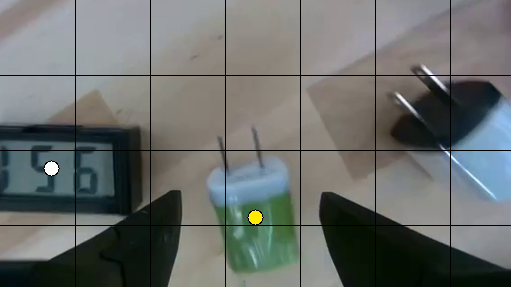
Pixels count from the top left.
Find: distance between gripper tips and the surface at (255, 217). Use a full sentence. From the fingertips, the distance to the surface at (255, 217) comes to 1.1 cm.
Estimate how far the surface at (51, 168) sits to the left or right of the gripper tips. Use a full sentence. The lateral move that lines the hand up with the surface at (51, 168) is 7.7 cm to the left.
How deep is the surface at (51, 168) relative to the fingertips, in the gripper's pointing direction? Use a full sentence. The along-axis distance from the fingertips to the surface at (51, 168) works out to 0.7 cm.
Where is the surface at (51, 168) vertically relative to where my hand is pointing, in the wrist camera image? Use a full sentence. In the end effector frame, the vertical misalignment between the approach axis and the surface at (51, 168) is 1.1 cm up.
